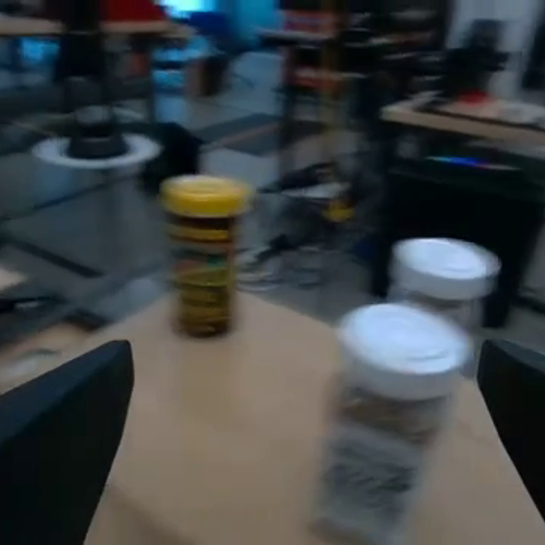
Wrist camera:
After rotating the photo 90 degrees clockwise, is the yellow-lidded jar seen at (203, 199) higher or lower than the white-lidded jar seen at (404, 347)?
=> higher
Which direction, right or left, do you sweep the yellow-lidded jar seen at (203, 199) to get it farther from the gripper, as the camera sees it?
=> left
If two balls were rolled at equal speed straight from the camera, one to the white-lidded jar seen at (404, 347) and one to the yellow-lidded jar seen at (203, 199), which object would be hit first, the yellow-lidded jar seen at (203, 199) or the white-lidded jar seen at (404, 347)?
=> the white-lidded jar
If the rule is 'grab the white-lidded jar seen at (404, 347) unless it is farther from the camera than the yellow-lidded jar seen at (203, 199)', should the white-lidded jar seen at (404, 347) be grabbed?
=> yes
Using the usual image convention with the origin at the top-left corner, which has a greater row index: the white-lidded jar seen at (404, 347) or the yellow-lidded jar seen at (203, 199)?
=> the white-lidded jar
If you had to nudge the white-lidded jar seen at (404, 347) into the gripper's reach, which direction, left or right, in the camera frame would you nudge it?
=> left
